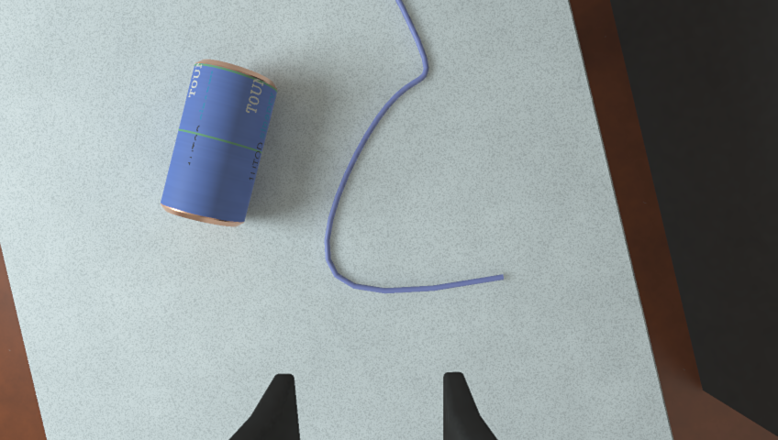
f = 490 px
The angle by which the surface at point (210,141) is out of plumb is 80°.
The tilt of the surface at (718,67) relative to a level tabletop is 90°.
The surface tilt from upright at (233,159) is 46°.
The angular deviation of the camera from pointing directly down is 3°.
